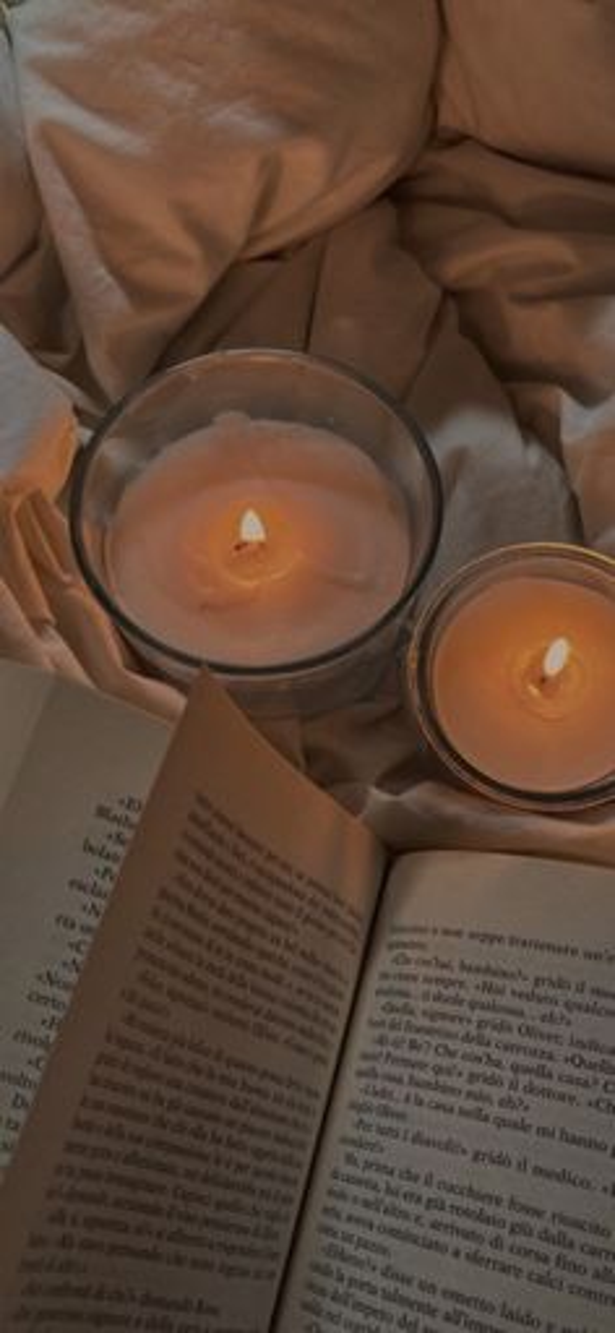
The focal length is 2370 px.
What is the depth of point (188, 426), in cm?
71.2
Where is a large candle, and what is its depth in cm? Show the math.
Location: (259, 543)
Edges: (105, 554), (407, 533)
Size in pixels = √((407 - 105)² + (554 - 533)²) = 303 px
Actual size ≈ 8.8 cm
Distance = focal length × actual size / size in pixels = 2370 × 8.8 / 303 = 68.8 cm
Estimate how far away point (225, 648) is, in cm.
66.8
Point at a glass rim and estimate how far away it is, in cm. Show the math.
Location: (212, 661)
Edges: (76, 562), (436, 468)
Size in pixels = √((436 - 76)² + (562 - 468)²) = 372 px
Actual size ≈ 11.0 cm
Distance = focal length × actual size / size in pixels = 2370 × 11.0 / 372 = 70.1 cm
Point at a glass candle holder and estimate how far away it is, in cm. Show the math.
Location: (259, 525)
Edges: (102, 423), (405, 619)
Size in pixels = √((405 - 102)² + (619 - 423)²) = 361 px
Actual size ≈ 10.5 cm
Distance = focal length × actual size / size in pixels = 2370 × 10.5 / 361 = 68.9 cm
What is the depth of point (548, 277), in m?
0.728
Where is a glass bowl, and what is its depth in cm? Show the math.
Location: (256, 403)
Edges: (165, 371), (373, 687)
Size in pixels = √((373 - 165)² + (687 - 371)²) = 378 px
Actual size ≈ 11.1 cm
Distance = focal length × actual size / size in pixels = 2370 × 11.1 / 378 = 69.6 cm
